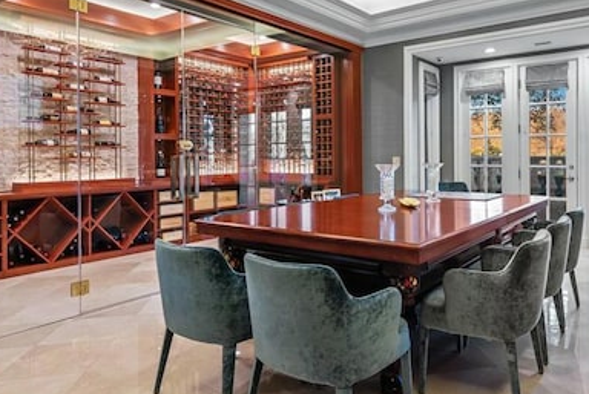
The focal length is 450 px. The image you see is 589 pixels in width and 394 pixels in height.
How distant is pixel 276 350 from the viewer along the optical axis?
1677mm

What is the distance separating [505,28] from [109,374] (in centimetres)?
459

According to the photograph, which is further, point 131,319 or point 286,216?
point 131,319

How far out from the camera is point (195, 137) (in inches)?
234

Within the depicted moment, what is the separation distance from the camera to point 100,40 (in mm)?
5595

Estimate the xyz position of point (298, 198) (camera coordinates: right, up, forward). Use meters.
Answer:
(0.08, -0.01, 5.81)

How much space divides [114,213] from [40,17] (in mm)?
2255

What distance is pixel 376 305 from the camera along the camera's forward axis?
157 centimetres

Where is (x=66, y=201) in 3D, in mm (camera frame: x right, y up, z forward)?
(-2411, -21, 5368)

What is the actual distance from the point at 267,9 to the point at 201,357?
10.8 ft

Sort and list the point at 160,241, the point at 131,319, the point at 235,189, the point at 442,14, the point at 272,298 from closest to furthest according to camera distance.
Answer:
the point at 272,298 < the point at 160,241 < the point at 131,319 < the point at 442,14 < the point at 235,189

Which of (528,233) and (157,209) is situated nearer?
(528,233)

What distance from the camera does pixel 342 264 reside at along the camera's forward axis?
2.16 meters

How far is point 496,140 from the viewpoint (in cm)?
564

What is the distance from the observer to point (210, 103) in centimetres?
604

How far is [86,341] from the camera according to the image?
3131 millimetres

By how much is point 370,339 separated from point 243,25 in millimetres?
3833

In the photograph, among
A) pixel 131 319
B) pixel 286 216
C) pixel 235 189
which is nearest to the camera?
pixel 286 216

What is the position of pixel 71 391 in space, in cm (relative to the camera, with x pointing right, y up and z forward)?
(-104, -92, 244)

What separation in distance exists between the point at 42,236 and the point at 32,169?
74 cm

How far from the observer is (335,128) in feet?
19.0

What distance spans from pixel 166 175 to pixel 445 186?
11.6 ft

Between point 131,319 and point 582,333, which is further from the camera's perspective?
point 131,319
